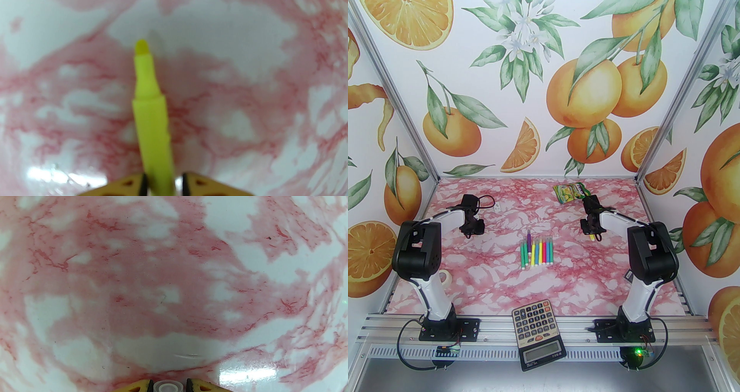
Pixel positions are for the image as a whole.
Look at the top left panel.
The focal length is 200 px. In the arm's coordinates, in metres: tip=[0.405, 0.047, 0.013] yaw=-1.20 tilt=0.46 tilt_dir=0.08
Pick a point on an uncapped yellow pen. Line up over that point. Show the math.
Uncapped yellow pen: pixel (153, 126)
Where the gripper would land: (169, 183)
Offset right in the image ≈ -0.008 m
Offset up in the image ≈ 0.032 m
Image right, in the arm's axes = (cos(yaw), sin(yaw)) = (cos(-1.20), sin(-1.20)) = (0.362, -0.932)
Image up, in the arm's axes = (-sin(yaw), cos(yaw)) = (0.932, 0.362)
Move = offset right · image right + offset up · image up = -0.008 · (0.362, -0.932) + 0.032 · (0.932, 0.362) = (0.027, 0.019) m
Goal = tip + move = (0.405, 0.047) + (0.027, 0.019) = (0.432, 0.066) m
Length of the move = √(0.027² + 0.019²) = 0.033 m
Lined up before moving (within 0.02 m)? 0.033 ≥ 0.02, so no
